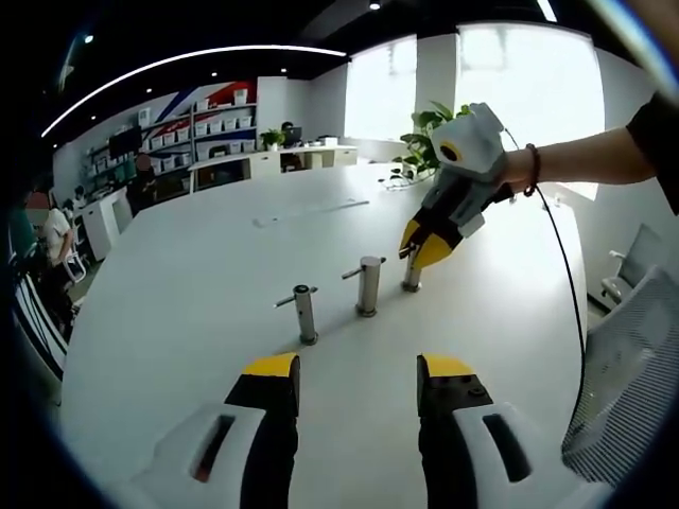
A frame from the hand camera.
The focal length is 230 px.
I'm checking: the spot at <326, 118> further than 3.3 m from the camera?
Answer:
Yes.
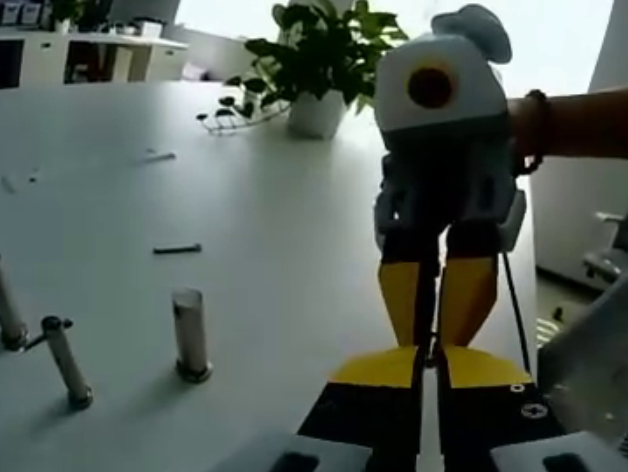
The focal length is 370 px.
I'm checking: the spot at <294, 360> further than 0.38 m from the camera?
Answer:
No.
